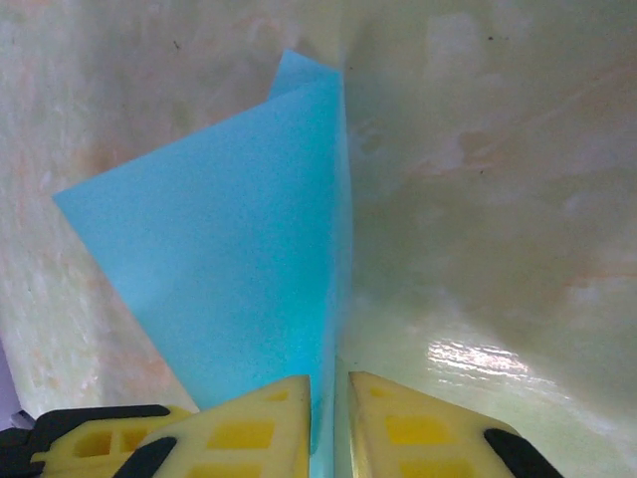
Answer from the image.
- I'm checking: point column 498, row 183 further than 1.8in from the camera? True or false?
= True.
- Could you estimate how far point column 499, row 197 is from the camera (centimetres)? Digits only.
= 9.4
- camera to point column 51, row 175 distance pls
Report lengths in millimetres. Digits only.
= 266
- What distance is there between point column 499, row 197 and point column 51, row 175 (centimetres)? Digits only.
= 29.0
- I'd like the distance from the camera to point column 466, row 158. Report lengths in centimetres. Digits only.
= 9.7
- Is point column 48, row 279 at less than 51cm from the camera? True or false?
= True.
